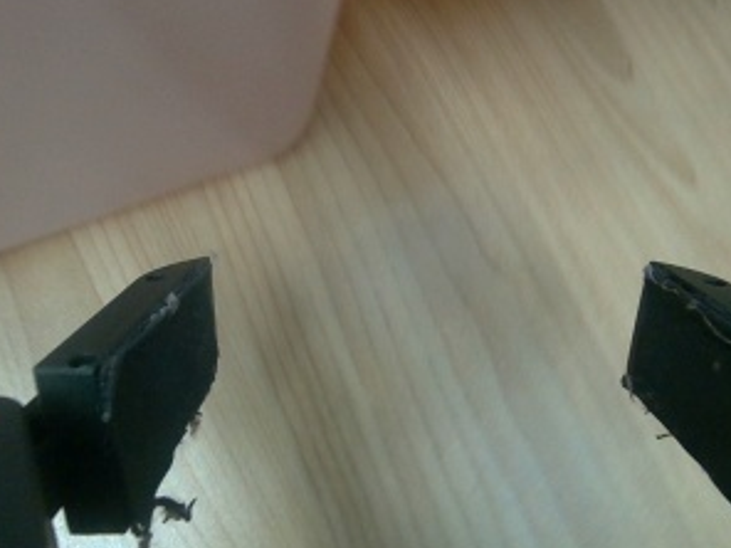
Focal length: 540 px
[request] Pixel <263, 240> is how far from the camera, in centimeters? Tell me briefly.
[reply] The z-distance from the camera to pixel <263, 240> is 16.9 cm.
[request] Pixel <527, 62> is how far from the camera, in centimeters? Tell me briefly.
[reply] The z-distance from the camera to pixel <527, 62> is 20.6 cm.
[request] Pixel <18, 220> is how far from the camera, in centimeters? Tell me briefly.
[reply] The z-distance from the camera to pixel <18, 220> is 14.6 cm.
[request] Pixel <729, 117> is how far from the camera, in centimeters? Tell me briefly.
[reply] The z-distance from the camera to pixel <729, 117> is 22.2 cm.
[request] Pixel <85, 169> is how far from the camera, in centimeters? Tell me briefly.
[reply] The z-distance from the camera to pixel <85, 169> is 14.1 cm.
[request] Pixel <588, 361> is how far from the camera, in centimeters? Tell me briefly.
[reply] The z-distance from the camera to pixel <588, 361> is 18.3 cm.
